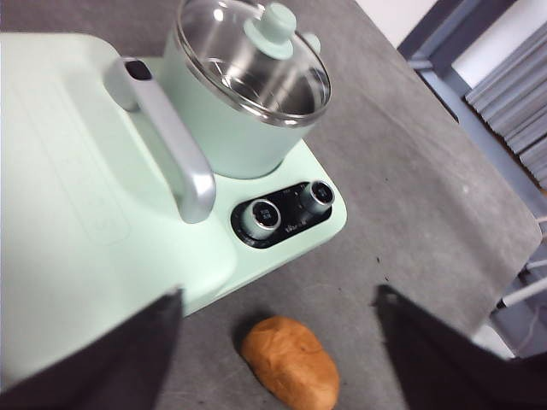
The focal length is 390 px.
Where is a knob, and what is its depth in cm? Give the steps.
Position in the image: (261, 218)
Endpoints: (246, 233), (274, 205)
Size in pixels = sqrt((274 - 246)**2 + (233 - 205)**2) = 40 px
Physical size ~ 3.7 cm
Distance from the camera = focal length * physical size / size in pixels = 390 * 3.7 / 40 = 36.1 cm
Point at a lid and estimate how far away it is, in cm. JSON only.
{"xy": [245, 51], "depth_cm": 35.0}
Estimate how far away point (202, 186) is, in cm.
27.1
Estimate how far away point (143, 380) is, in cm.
9.5
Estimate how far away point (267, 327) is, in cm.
34.9
